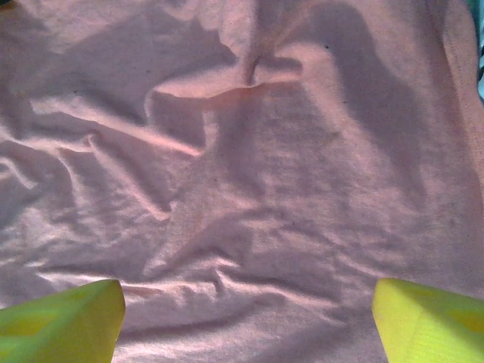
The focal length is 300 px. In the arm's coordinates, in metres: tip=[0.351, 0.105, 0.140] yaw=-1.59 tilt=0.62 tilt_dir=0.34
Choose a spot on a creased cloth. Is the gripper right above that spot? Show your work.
Creased cloth: pixel (249, 190)
Where the gripper would land: (289, 251)
Gap right in the picture: about -0.028 m
Gap up in the picture: about 0.045 m
Picture right, in the arm's axes = (cos(yaw), sin(yaw)) = (cos(-1.59), sin(-1.59)) = (-0.019, -1.000)
Picture up, in the arm's axes = (-sin(yaw), cos(yaw)) = (1.000, -0.019)
Move = gap right * picture right + gap up * picture up = -0.028 * (-0.019, -1.000) + 0.045 * (1.000, -0.019) = (0.046, 0.027) m
Goal = tip + move = (0.351, 0.105) + (0.046, 0.027) = (0.397, 0.132) m
Distance to move = sqrt(0.046^2 + 0.027^2) = 0.053 m
Lined up (within 0.02 m)? 0.053 >= 0.02, so no
